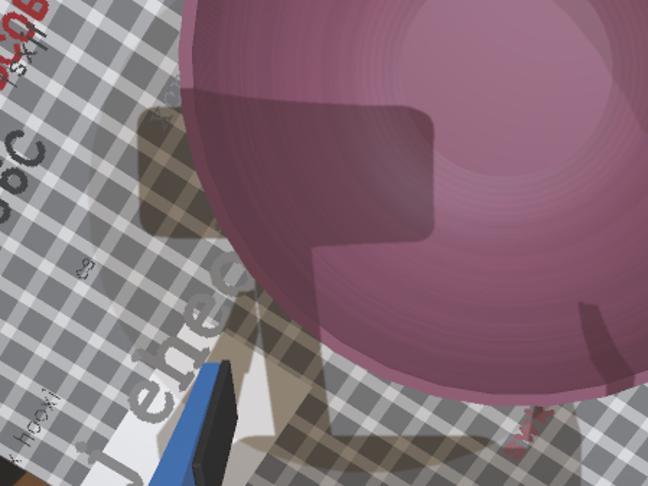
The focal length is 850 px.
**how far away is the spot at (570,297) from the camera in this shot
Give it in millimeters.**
Approximately 228 millimeters.

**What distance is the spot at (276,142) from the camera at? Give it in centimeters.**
Approximately 22.6 centimeters.

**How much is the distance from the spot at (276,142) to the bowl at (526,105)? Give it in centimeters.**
Approximately 7.3 centimeters.

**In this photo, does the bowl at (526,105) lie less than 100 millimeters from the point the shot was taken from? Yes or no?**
No.

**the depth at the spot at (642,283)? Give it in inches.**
Approximately 8.6 inches.

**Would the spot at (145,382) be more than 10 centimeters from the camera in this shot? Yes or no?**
Yes.

